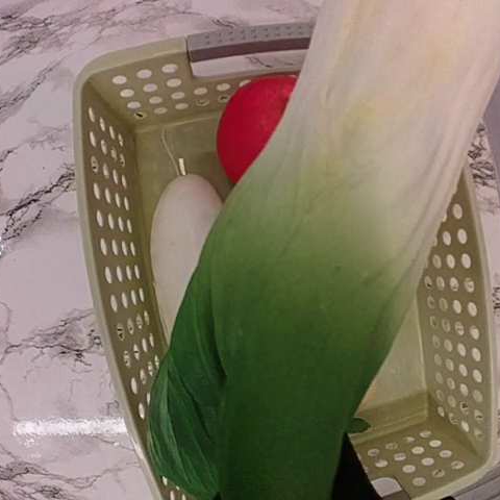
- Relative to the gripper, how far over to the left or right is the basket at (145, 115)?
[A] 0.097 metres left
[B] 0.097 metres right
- A
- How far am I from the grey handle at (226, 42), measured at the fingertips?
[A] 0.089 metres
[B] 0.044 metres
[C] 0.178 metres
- C
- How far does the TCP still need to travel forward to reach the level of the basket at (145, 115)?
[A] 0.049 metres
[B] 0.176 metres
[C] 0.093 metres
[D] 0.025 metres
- B
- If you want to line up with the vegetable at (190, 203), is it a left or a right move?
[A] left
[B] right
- A
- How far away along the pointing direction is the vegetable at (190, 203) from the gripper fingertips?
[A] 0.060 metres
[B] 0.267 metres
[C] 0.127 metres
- C
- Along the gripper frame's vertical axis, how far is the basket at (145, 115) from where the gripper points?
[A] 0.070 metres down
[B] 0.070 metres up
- B
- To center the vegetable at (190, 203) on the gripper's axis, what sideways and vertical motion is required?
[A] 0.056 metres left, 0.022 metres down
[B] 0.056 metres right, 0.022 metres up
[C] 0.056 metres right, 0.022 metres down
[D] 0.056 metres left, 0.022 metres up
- D
